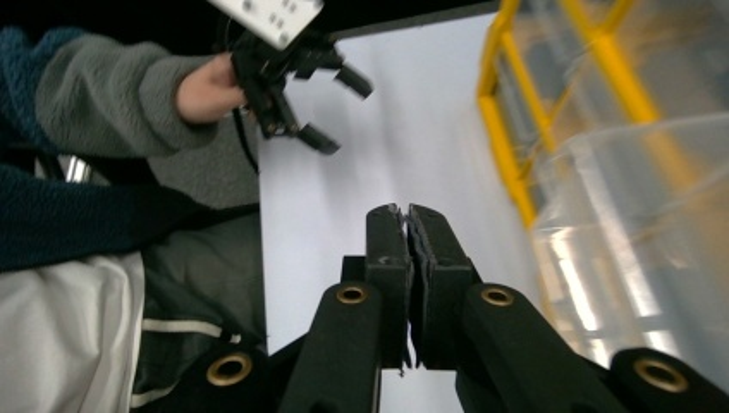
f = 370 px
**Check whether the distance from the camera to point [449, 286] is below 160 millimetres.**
Yes

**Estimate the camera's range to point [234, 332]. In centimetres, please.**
50.9 centimetres or so.

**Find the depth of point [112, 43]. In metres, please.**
Around 0.404 metres.

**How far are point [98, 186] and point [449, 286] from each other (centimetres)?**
Estimated: 53.3 centimetres.

